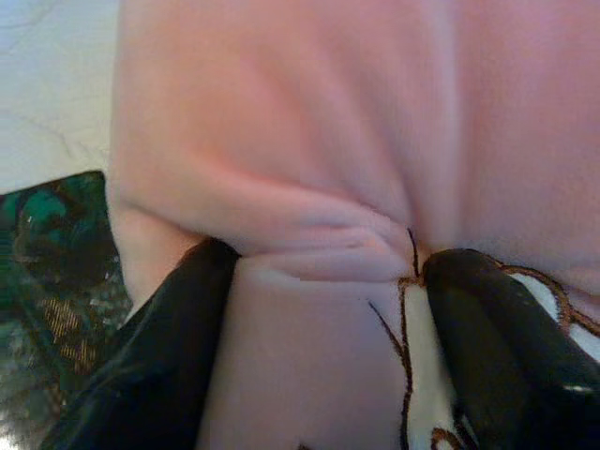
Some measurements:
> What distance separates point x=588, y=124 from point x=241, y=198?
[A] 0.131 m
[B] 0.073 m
[B] 0.073 m
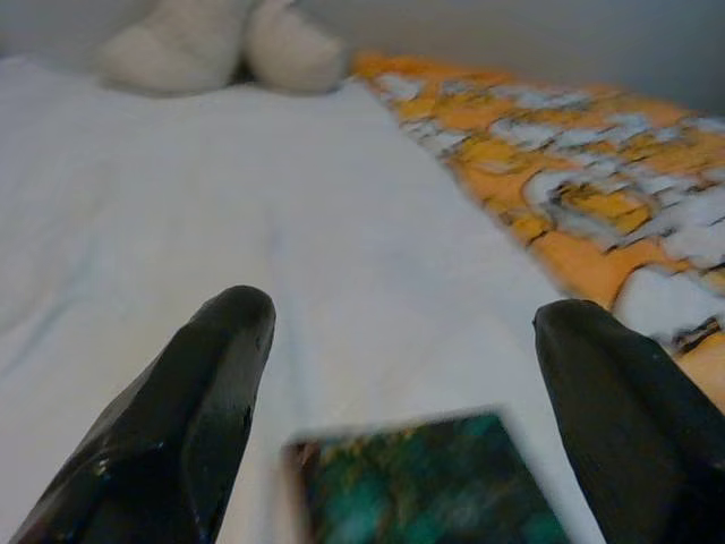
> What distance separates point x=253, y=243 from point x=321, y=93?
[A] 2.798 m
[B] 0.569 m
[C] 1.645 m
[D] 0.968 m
[B] 0.569 m
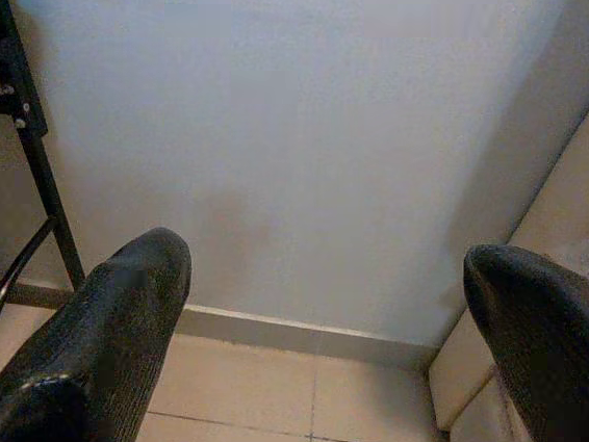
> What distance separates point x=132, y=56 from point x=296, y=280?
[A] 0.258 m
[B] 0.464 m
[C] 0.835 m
[B] 0.464 m
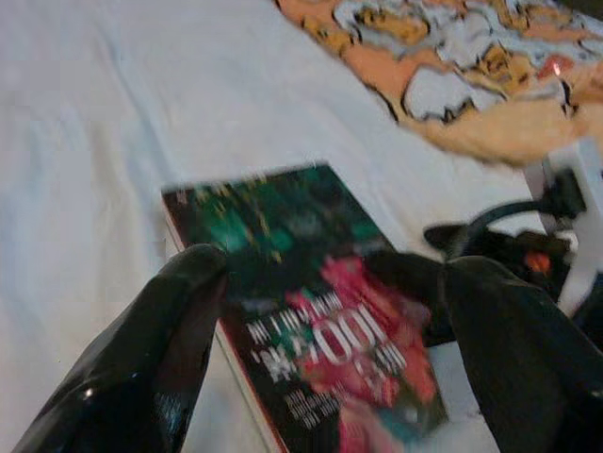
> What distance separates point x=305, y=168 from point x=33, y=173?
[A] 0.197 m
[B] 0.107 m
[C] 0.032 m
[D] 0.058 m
[A] 0.197 m
